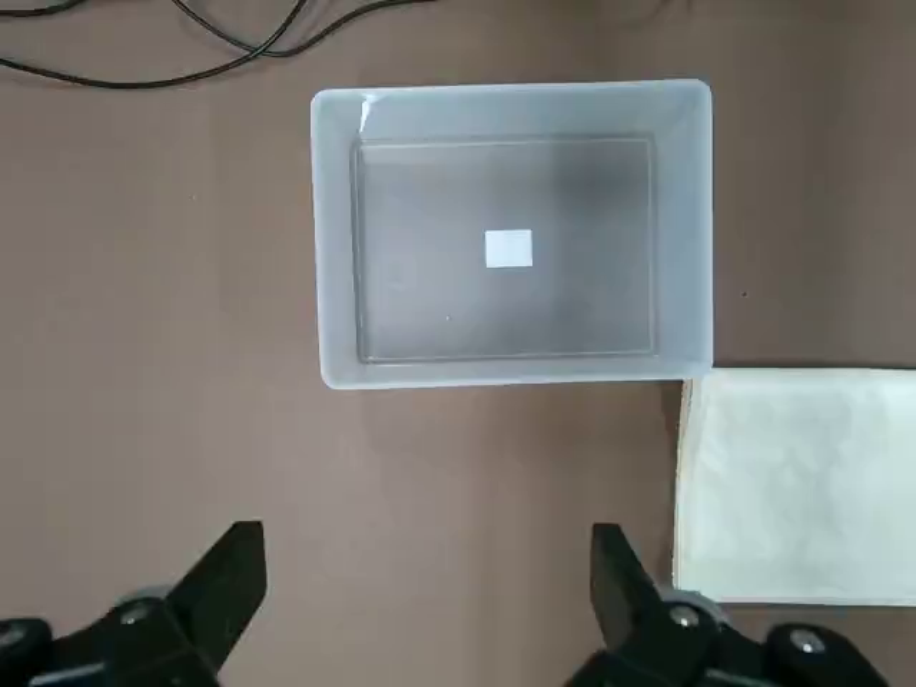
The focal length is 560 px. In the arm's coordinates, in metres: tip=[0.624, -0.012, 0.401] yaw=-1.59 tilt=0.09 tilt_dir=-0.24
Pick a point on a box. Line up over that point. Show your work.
Box: at (332, 244)
Spot straight below the gripper: (451, 386)
Error right in the picture ≈ -0.100 m
Error up in the picture ≈ 0.131 m
Picture right, in the arm's axes = (cos(yaw), sin(yaw)) = (cos(-1.59), sin(-1.59)) = (-0.019, -1.000)
Picture up, in the arm's axes = (-sin(yaw), cos(yaw)) = (1.000, -0.019)
Move = error right * picture right + error up * picture up = -0.100 * (-0.019, -1.000) + 0.131 * (1.000, -0.019) = (0.133, 0.098) m
Target = tip + move = (0.624, -0.012) + (0.133, 0.098) = (0.757, 0.086) m
Distance to move = sqrt(0.133^2 + 0.098^2) = 0.165 m
Lined up before the move (within 0.02 m)? 0.165 >= 0.02, so no
